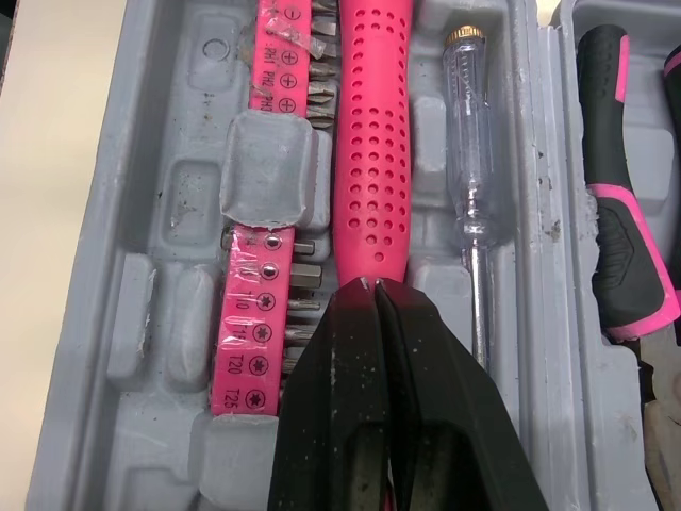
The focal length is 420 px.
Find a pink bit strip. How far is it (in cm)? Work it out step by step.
Location: (266, 287)
Edges: (243, 413), (260, 228)
Size in the image = √((260 - 243)² + (413 - 228)²) = 186 px
True size ≈ 4.5 cm
Depth = focal length × true size / size in the image = 420 × 4.5 / 186 = 10.2 cm
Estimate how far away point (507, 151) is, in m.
0.119
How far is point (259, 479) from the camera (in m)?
0.095
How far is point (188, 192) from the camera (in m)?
0.116
